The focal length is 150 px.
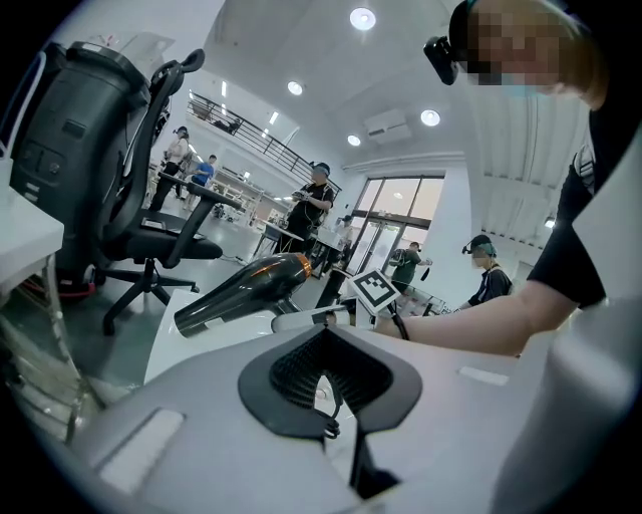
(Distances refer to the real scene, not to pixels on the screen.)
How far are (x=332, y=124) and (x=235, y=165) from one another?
3623 mm

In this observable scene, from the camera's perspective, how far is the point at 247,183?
4671mm

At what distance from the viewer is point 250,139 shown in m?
4.23

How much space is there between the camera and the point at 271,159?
4532 mm

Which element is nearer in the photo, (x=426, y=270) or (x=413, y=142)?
(x=426, y=270)

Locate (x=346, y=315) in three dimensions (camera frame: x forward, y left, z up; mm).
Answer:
(208, -33, -91)

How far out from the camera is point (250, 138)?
13.851 ft

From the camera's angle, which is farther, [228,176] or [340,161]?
[340,161]

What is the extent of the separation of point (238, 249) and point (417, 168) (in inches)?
213.53

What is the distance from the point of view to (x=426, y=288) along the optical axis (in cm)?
306.9

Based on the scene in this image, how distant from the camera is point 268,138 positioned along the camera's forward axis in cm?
454.2

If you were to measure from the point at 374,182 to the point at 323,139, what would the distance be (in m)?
2.68

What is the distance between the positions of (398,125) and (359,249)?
13.958ft

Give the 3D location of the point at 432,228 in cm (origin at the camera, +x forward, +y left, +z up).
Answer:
(333.6, -277.2, 62.6)

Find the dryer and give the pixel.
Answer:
(246, 293)

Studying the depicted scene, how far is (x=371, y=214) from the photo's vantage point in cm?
542.1

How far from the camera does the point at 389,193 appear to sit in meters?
5.11

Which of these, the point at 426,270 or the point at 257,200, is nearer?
the point at 426,270
